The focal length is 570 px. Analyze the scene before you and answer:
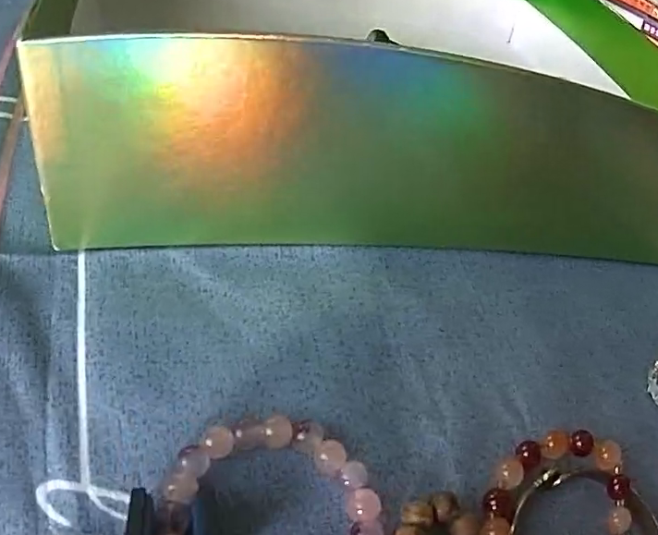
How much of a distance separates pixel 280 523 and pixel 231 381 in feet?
0.131

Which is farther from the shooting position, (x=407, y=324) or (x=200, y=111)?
(x=407, y=324)

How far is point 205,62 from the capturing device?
0.414 feet

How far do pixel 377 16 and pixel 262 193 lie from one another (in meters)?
0.218

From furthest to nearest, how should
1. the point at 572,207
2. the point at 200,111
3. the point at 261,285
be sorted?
the point at 572,207 → the point at 261,285 → the point at 200,111

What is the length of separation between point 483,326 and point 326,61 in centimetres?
9.6

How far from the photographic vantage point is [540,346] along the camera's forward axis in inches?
7.16

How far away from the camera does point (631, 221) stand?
20.5cm

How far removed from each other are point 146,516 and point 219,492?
0.028 meters

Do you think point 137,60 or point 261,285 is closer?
point 137,60

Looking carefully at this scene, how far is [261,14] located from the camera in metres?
0.310

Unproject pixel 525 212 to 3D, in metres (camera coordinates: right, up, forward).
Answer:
(0.070, 0.020, 0.191)

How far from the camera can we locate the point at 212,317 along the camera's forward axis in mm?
158

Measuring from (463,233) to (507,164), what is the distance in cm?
3.2

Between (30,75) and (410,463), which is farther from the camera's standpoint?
(410,463)

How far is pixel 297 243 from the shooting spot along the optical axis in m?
0.181

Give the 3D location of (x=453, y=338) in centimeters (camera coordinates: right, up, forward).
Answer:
(3.9, -2.1, 17.4)

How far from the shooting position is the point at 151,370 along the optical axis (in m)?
0.141

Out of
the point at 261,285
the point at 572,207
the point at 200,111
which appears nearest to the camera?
the point at 200,111

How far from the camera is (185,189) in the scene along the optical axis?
6.10 inches

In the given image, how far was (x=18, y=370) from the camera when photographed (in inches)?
5.17

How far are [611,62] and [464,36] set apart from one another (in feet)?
0.343

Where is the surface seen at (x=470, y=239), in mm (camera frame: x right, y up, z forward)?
(51, 11, 197)
